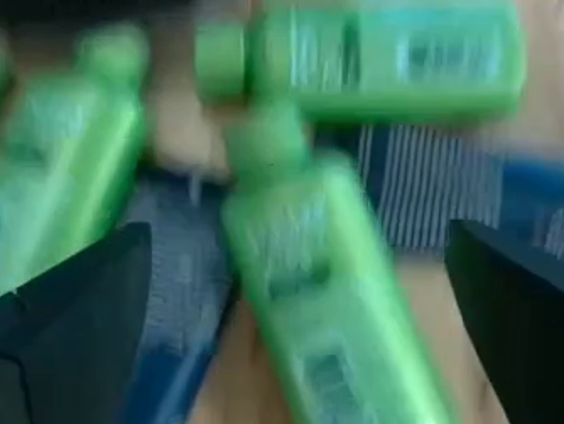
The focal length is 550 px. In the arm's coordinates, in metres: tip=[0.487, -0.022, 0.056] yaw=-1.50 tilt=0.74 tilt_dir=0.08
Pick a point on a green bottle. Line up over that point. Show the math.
Green bottle: at (360, 379)
Going straight down, the gripper lands at: (301, 261)
Offset right in the image: about 0.013 m
Offset up in the image: about -0.027 m
Image right, in the arm's axes = (cos(yaw), sin(yaw)) = (cos(-1.50), sin(-1.50)) = (0.071, -0.997)
Image up, in the arm's axes = (-sin(yaw), cos(yaw)) = (0.997, 0.071)
Move = offset right * image right + offset up * image up = 0.013 * (0.071, -0.997) + (-0.027) * (0.997, 0.071) = (-0.026, -0.015) m
Goal = tip + move = (0.487, -0.022) + (-0.026, -0.015) = (0.461, -0.037) m
Distance to move = sqrt((-0.026)^2 + (-0.015)^2) = 0.030 m
Already lined up (within 0.02 m)? 0.030 >= 0.02, so no
